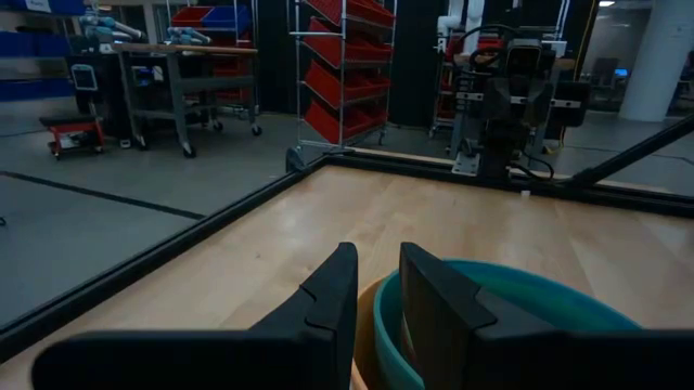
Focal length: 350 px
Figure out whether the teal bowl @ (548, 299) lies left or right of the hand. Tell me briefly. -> From what I can see, right.
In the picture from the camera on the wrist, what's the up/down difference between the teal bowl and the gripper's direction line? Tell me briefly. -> 0.089m down.
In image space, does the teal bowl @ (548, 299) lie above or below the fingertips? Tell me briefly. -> The teal bowl @ (548, 299) appears below the fingertips in the image.
